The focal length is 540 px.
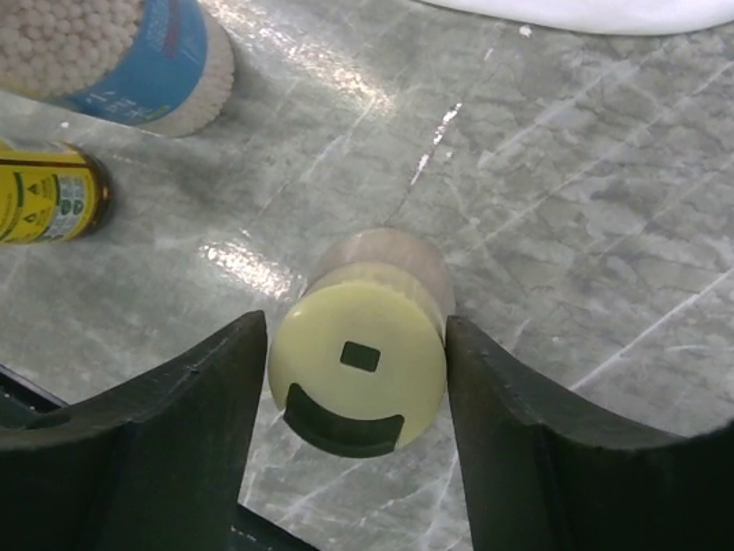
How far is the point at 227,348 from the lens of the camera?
0.382ft

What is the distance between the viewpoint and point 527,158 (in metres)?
0.232

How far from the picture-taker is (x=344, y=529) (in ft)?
0.856

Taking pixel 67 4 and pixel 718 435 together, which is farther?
pixel 67 4

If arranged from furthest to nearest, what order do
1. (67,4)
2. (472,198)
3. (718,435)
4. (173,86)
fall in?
(472,198), (173,86), (67,4), (718,435)

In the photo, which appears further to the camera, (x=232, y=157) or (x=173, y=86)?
(x=232, y=157)

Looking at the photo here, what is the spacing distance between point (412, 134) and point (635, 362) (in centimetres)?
14.4

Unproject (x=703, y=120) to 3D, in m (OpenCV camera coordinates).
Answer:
(0.145, -0.067, 0.226)

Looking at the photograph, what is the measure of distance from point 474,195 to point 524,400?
160 mm

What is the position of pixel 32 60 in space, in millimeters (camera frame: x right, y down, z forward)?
(-80, -51, 126)

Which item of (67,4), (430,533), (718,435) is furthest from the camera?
(430,533)

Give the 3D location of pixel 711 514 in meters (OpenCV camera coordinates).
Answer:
(0.024, 0.017, 0.037)

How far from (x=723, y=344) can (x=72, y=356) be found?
30.2cm

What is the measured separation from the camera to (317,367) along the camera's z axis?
135 mm

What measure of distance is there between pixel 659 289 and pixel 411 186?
120 mm

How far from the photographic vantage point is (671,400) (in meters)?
0.243

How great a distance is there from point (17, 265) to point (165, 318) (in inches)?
2.97

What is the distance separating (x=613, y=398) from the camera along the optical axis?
0.244 m

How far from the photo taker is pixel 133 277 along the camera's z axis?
0.819ft

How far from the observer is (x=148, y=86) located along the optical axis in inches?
6.66

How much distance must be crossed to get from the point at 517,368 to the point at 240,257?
16.9cm

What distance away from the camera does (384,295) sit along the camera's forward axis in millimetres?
130

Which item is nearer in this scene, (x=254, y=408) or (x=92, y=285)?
(x=254, y=408)
